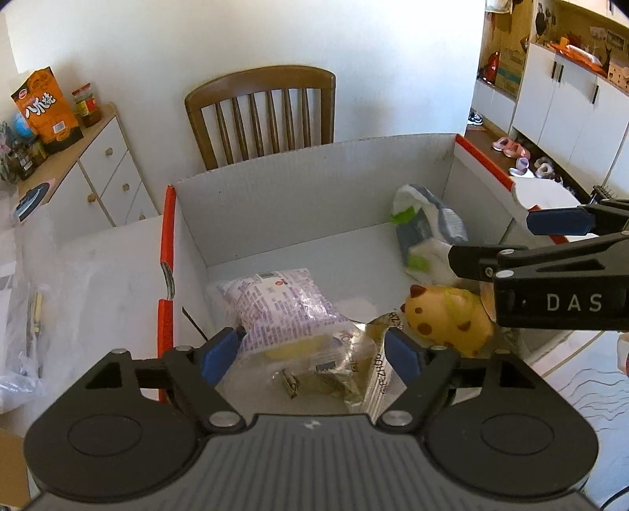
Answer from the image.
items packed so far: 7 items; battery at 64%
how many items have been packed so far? 7 items
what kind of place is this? a room in a home
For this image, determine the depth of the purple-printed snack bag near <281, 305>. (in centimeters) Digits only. 16.9
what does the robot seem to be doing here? picking or packing items in a box
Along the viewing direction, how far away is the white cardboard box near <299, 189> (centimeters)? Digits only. 25.5
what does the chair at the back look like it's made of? wood
